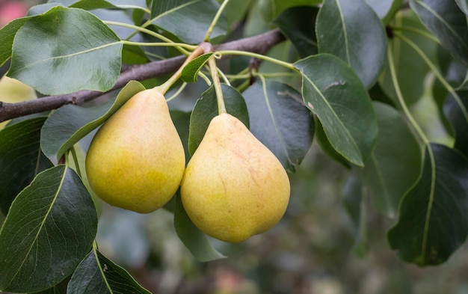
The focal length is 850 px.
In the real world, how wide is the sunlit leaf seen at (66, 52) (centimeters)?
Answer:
5.0 centimetres
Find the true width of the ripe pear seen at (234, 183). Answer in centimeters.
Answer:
7.4 centimetres
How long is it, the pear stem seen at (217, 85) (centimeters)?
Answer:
3.6 centimetres
